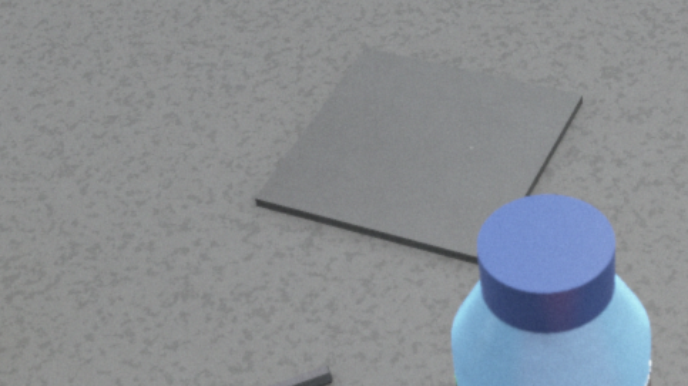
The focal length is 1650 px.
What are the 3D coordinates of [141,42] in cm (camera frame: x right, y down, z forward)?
(-7.2, -5.4, 58.8)

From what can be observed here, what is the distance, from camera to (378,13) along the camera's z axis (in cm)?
58.4

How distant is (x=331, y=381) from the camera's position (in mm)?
460

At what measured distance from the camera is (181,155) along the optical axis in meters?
0.541

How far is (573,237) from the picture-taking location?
1.170 ft

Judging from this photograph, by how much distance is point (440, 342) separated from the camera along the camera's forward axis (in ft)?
1.537

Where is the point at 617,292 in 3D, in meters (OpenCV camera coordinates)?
(0.061, 0.022, 0.364)

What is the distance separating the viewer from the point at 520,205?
365mm

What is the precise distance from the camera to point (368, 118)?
0.538m

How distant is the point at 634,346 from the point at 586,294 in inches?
0.97

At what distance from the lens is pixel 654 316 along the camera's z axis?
46.6 cm

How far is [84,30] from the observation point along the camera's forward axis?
59.7cm

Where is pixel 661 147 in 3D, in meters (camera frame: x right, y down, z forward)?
(0.100, -0.014, 0.516)

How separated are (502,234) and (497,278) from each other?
0.013 m

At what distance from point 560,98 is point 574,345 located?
0.190m
